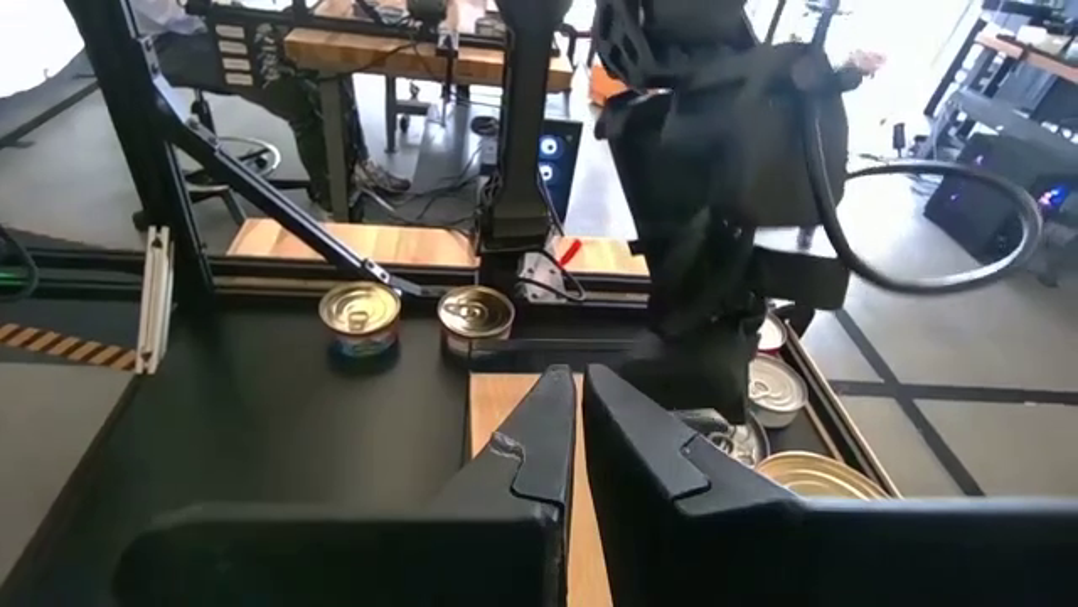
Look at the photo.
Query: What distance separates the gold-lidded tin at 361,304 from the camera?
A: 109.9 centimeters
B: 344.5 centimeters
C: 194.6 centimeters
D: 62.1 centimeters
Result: D
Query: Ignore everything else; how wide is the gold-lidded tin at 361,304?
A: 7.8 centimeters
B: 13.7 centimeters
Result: A
